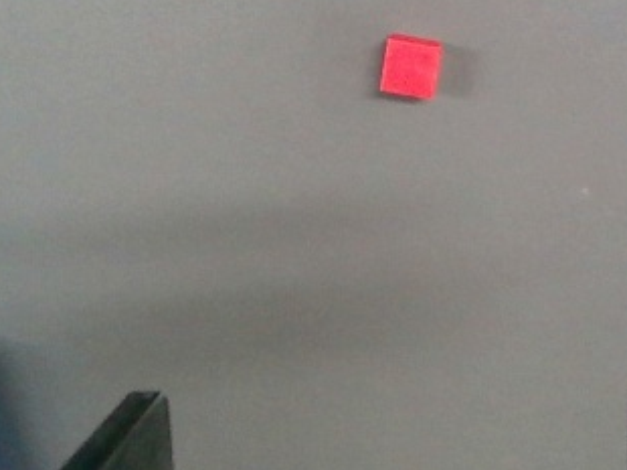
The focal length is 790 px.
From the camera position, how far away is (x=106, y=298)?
632 mm

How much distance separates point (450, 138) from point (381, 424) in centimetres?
23.4

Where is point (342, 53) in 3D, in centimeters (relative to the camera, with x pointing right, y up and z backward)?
(2.1, 12.7, -54.4)

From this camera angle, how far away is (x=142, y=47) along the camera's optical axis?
0.565 meters

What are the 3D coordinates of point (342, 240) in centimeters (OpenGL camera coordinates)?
(2.3, -0.3, -58.9)

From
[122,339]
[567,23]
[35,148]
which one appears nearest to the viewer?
[567,23]

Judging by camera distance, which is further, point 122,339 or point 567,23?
point 122,339

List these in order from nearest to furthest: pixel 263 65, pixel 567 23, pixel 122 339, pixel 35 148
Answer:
1. pixel 567 23
2. pixel 263 65
3. pixel 35 148
4. pixel 122 339

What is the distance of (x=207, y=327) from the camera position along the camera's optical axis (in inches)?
24.70

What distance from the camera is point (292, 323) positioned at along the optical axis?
0.616 metres

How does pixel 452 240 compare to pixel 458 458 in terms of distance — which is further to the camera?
pixel 458 458

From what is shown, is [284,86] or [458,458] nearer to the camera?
[284,86]

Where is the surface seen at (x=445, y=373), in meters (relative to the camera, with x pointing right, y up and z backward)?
(0.103, -0.106, -0.611)

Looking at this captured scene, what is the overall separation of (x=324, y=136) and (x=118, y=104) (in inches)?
5.88

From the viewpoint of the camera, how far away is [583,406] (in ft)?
1.979

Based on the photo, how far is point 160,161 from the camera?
1.935 feet

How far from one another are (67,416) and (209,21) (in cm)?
33.3

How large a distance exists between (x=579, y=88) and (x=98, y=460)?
0.469 m

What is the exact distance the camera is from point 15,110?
59.4cm

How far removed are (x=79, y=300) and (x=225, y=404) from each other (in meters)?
0.136

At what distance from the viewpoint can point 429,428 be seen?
62.8 centimetres

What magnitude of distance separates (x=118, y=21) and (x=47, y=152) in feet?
0.367

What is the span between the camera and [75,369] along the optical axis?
655 mm
